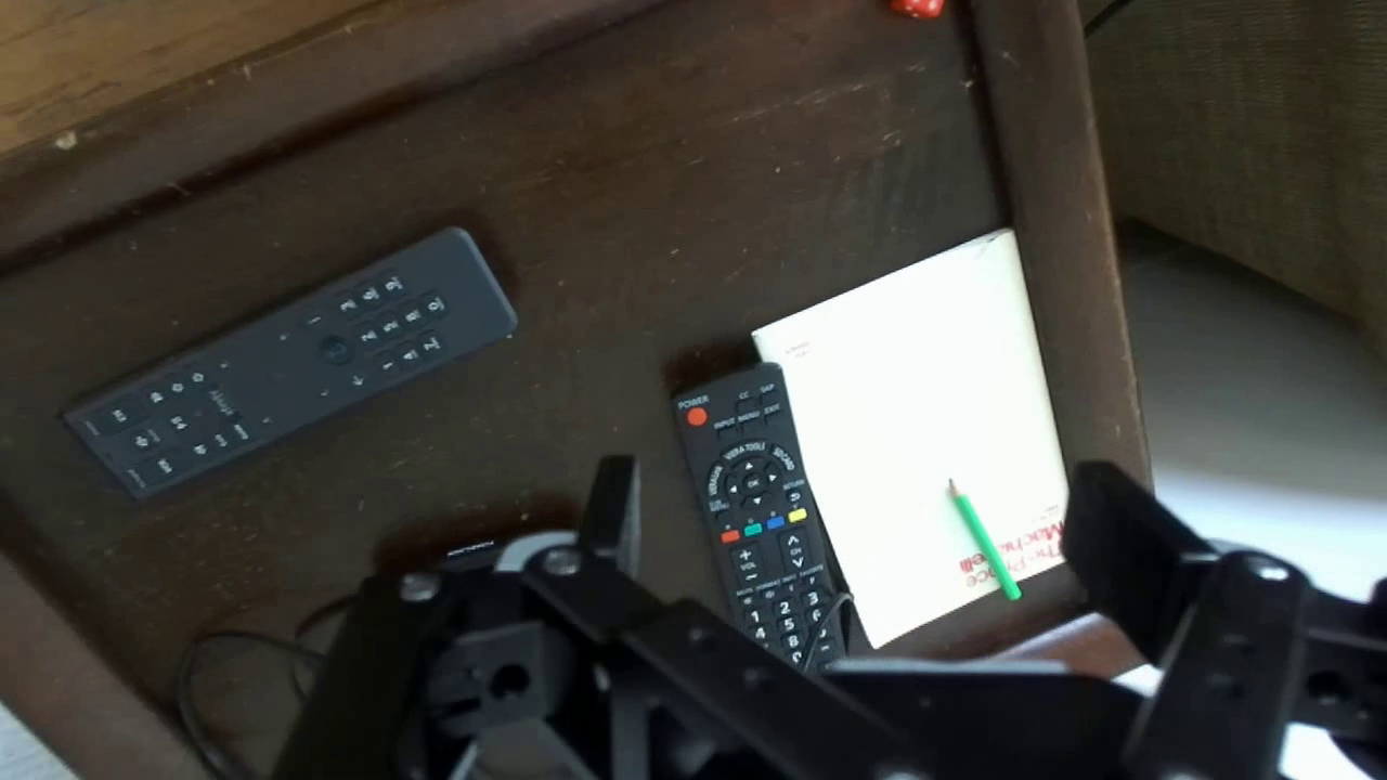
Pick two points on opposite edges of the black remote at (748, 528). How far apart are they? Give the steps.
Actual size ≈ 5.2 cm
Edges: (711, 539), (817, 508)
Apparent size = sqrt((817 - 711)^2 + (539 - 508)^2) = 110 px
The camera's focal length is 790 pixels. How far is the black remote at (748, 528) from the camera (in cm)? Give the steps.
Distance = focal length * actual size / apparent size = 790 * 5.2 / 110 = 37.3 cm
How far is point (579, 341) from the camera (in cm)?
35.1
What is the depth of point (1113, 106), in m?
0.711
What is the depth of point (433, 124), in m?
0.309
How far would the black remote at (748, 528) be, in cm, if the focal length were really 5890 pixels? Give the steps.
Distance = focal length * actual size / apparent size = 5890 * 5.2 / 110 = 278.4 cm
